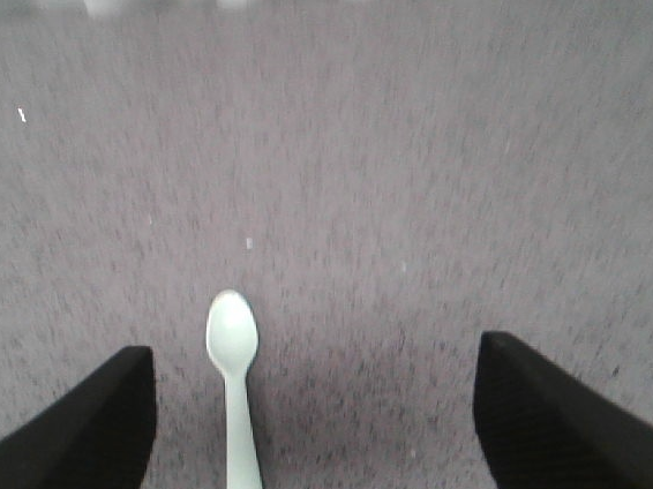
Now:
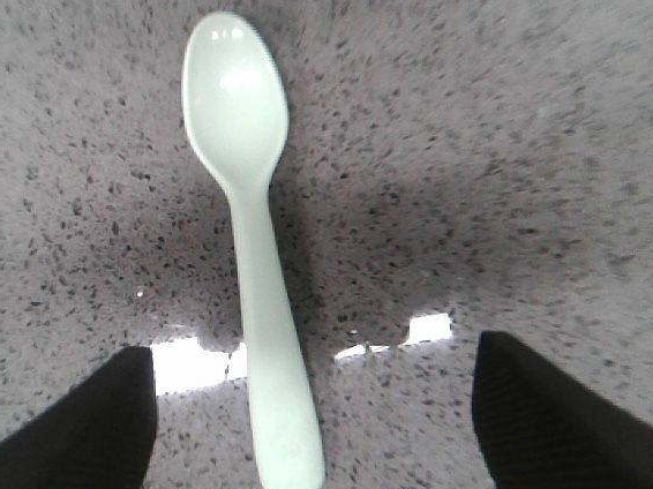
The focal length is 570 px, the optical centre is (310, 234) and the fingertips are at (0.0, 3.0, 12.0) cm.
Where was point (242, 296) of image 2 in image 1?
[227, 433]
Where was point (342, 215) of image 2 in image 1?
[284, 391]
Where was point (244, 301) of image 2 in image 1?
[228, 435]
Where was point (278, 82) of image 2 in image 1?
[254, 324]
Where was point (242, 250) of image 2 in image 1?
[230, 405]
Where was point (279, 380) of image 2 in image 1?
[245, 482]
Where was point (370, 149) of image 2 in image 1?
[299, 357]
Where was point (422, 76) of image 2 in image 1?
[325, 323]
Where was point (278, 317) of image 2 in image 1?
[246, 444]
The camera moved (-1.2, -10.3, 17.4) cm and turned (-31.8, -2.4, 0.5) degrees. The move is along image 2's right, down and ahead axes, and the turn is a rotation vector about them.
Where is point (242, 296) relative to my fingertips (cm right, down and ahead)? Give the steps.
Same point in image 1: (227, 433)
Lens distortion: small
With the camera's turn undone = (227, 433) rotated by (31.8, 2.4, -0.5) degrees = (254, 107)
Parallax in y = 107 - 296 = -189 px
Pixels from centre = 107 - 234 = -127 px
Depth = (focal length * move down - pixels from centre * move ahead) / parallax = (570 * (-10.3) - (-127) * 17.4) / (-189) = (-5871 - (-2209.8)) / (-189) = -3661.2 / (-189) = 19.4 cm
Right of the camera = (x - centre x) * depth / focal length = (242 - 310) * 19.4 / 570 = -2.3 cm
Down from the camera = (y - centre y) * depth / focal length = (296 - 234) * 19.4 / 570 = 2.1 cm
From the fingertips = (right, down, depth) - fingertips = (-2.3, 2.1, 19.4) - (0.0, 3.0, 12.0) = (-2.3, -0.9, 7.4) cm
Between the fingers? no
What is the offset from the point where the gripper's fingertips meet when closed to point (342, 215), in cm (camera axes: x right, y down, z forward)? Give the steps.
Same point in image 1: (284, 391)
Lens distortion: small
With the camera's turn undone = (284, 391) rotated by (31.8, 2.4, -0.5) degrees = (308, 66)
Parallax in y = 66 - 215 = -149 px
Pixels from centre = 66 - 234 = -168 px
Depth = (focal length * move down - pixels from centre * move ahead) / parallax = (570 * (-10.3) - (-168) * 17.4) / (-149) = (-5871 - (-2923.2)) / (-149) = -2947.8 / (-149) = 19.8 cm
Right of the camera = (x - centre x) * depth / focal length = (342 - 310) * 19.8 / 570 = 1.1 cm
Down from the camera = (y - centre y) * depth / focal length = (215 - 234) * 19.8 / 570 = -0.7 cm
From the fingertips = (right, down, depth) - fingertips = (1.1, -0.7, 19.8) - (0.0, 3.0, 12.0) = (1.1, -3.7, 7.8) cm
Between the fingers? no
